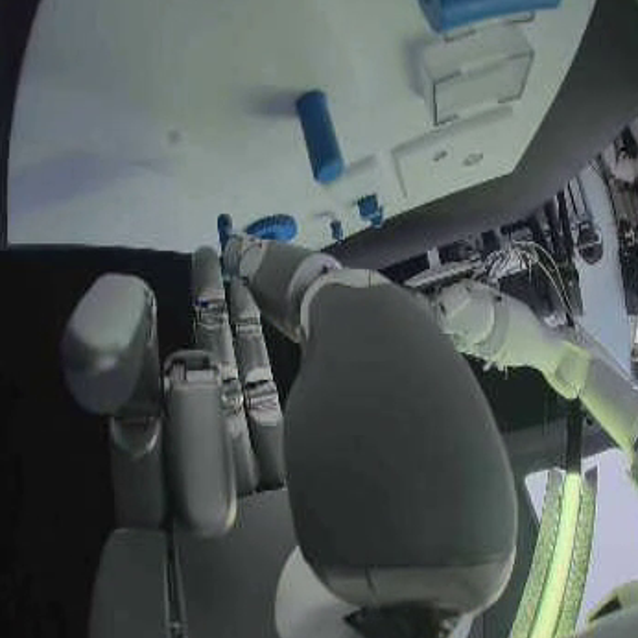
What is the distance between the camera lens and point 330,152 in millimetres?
103

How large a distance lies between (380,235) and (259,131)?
33.4 centimetres

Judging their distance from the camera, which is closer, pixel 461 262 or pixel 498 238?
pixel 498 238

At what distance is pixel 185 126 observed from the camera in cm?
10.3

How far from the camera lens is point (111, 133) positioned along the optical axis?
0.264 ft

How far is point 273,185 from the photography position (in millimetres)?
192

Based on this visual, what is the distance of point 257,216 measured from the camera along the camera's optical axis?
0.763ft

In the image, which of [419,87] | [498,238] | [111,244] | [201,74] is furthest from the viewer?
[498,238]

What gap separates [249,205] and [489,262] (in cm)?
159.8

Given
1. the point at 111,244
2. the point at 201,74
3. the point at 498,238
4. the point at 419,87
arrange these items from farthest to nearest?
the point at 498,238 → the point at 111,244 → the point at 419,87 → the point at 201,74

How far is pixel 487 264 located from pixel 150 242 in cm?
168.9

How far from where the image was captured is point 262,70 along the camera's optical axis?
0.309 feet

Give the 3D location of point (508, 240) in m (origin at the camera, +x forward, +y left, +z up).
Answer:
(1.143, -1.050, 0.363)

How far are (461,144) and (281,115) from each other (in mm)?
164

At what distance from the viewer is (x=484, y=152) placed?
0.206m

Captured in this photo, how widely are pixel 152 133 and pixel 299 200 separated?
15.0 cm

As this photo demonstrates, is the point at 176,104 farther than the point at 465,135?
No

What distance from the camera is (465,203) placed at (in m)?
0.373

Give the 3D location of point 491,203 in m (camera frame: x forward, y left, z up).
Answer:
(0.397, -0.329, 0.180)

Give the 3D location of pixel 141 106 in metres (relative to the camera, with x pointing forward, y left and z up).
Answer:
(0.079, 0.077, 0.079)

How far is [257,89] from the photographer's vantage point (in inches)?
4.04

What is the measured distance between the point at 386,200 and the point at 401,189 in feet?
0.082
